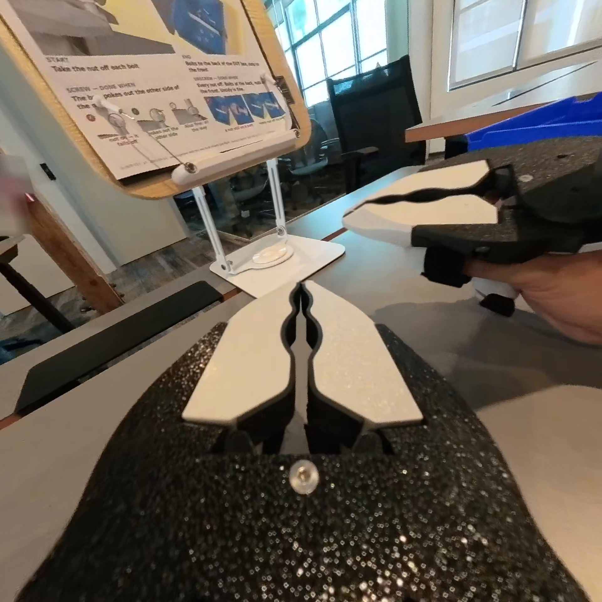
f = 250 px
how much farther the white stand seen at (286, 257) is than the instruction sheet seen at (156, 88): 14 cm
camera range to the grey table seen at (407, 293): 28 cm
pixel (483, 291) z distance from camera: 21 cm
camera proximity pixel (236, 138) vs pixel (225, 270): pixel (236, 138)
